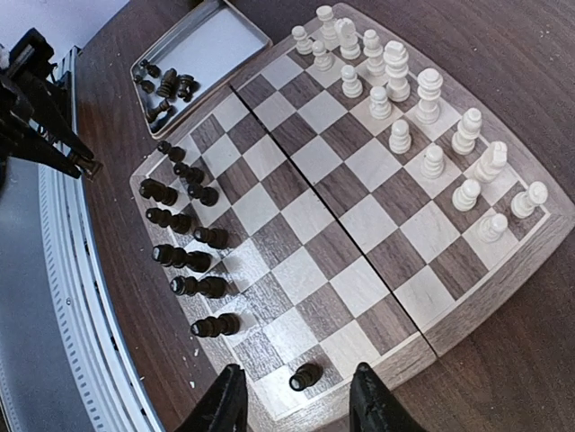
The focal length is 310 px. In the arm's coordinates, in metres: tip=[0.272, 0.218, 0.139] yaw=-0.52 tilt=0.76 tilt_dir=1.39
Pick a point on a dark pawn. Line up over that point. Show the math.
Dark pawn: pixel (226, 324)
Going straight down, the gripper lands at: (345, 340)
Offset right in the image ≈ -0.081 m
Offset up in the image ≈ 0.011 m
Image right, in the arm's axes = (cos(yaw), sin(yaw)) = (cos(-0.52), sin(-0.52)) = (0.868, -0.497)
Image up, in the arm's axes = (-sin(yaw), cos(yaw)) = (0.497, 0.868)
Move = offset right * image right + offset up * image up = -0.081 * (0.868, -0.497) + 0.011 * (0.497, 0.868) = (-0.065, 0.050) m
New position = tip + move = (0.272, 0.218) + (-0.065, 0.050) = (0.207, 0.268) m
Distance to move = sqrt((-0.065)^2 + 0.050^2) = 0.082 m
Lined up already (within 0.02 m)? 0.082 >= 0.02, so no
